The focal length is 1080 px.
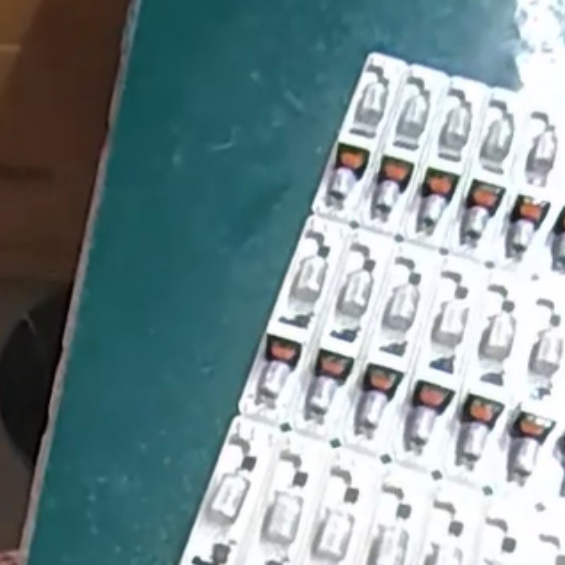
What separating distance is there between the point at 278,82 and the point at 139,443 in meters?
0.14

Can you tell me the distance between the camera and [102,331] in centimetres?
32.7

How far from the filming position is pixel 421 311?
1.073ft

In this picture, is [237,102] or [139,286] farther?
[237,102]

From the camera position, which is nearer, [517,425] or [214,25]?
[517,425]

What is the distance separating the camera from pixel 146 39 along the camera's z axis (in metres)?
0.39

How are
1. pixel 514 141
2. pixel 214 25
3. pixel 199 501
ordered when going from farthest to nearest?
pixel 214 25 → pixel 514 141 → pixel 199 501

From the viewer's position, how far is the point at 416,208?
350 millimetres

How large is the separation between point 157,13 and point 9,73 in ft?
1.75

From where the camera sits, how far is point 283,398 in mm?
312

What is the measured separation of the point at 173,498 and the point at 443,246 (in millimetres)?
119

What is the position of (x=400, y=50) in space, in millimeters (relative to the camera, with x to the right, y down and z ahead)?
(43, -83, 391)

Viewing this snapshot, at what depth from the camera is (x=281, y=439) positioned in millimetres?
307

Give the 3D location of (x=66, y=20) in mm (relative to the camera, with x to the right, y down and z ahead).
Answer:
(-166, -201, 837)

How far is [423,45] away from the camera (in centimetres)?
39.3

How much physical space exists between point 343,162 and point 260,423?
0.10 m

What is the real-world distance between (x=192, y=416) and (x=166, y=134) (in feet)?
0.34

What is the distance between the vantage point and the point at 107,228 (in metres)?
0.34

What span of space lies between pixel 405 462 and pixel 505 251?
81 millimetres

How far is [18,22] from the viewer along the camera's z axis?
2.775 feet

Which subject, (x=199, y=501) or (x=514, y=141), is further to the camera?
(x=514, y=141)

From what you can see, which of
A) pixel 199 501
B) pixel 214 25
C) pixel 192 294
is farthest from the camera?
pixel 214 25

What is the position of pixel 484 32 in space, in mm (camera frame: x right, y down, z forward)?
(74, -91, 397)
